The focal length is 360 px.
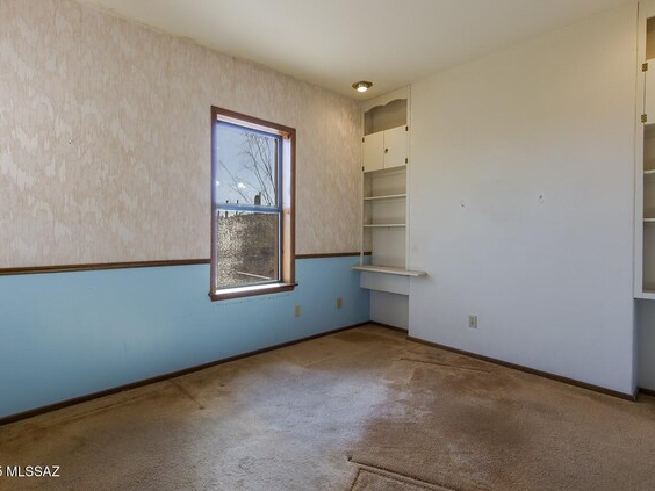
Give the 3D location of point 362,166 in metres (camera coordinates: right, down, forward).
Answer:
(0.44, -0.97, 4.40)

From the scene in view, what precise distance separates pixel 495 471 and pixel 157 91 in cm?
333

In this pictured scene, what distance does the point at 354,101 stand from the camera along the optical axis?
4341mm

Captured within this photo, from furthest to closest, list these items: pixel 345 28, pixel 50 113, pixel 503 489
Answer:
pixel 345 28 → pixel 50 113 → pixel 503 489

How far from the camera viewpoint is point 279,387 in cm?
274

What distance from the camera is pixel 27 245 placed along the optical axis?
2275 millimetres

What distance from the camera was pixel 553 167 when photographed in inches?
113

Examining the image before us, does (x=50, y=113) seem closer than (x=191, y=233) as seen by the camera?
Yes

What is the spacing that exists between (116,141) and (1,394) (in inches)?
70.0

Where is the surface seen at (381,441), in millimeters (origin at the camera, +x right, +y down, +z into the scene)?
(305, 1107, 2012)

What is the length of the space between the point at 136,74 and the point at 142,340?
201 cm

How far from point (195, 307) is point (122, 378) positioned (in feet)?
2.37

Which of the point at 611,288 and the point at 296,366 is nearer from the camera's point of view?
the point at 611,288

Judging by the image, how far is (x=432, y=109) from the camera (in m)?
3.67

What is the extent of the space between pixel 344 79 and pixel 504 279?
100 inches

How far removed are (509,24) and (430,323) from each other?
107 inches

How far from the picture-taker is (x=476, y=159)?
334 centimetres

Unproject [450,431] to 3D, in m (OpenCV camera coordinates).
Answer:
(0.73, 1.11, 2.12)

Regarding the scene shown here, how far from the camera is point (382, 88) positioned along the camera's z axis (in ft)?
13.1

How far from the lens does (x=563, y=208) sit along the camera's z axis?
2815 millimetres

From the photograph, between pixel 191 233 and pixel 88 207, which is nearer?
pixel 88 207

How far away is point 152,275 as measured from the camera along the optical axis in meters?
2.79

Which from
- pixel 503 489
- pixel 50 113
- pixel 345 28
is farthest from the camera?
pixel 345 28
